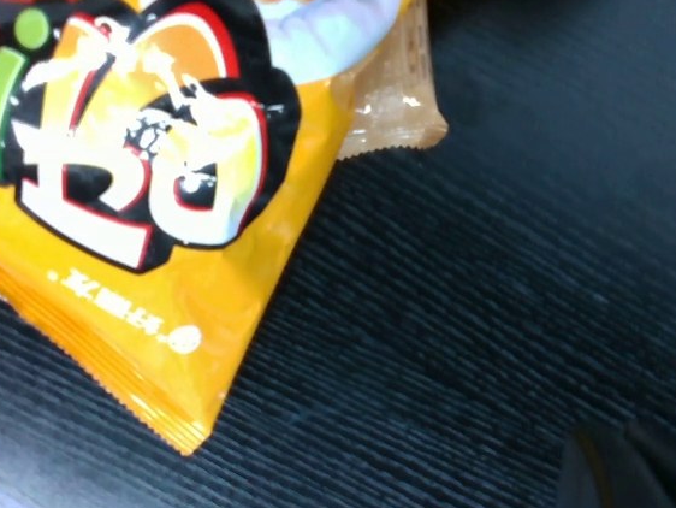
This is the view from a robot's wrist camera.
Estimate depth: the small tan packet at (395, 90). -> Maybe 25.7 cm.
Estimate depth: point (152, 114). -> Maybe 18.5 cm.
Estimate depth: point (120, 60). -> Maybe 18.1 cm.
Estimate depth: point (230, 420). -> Maybe 26.8 cm.
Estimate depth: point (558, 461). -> Maybe 27.3 cm.
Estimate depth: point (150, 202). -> Maybe 19.4 cm.
